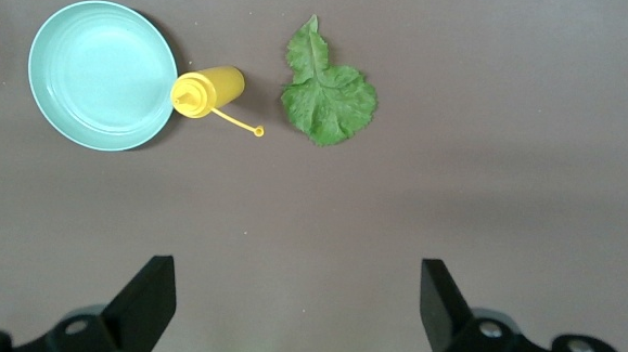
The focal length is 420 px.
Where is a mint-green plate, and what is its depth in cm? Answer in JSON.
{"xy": [101, 65], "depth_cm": 56.6}
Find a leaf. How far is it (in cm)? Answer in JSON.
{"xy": [330, 103], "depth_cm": 56.5}
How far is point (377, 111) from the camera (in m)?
0.574
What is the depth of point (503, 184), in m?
0.589
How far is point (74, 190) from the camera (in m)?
0.607
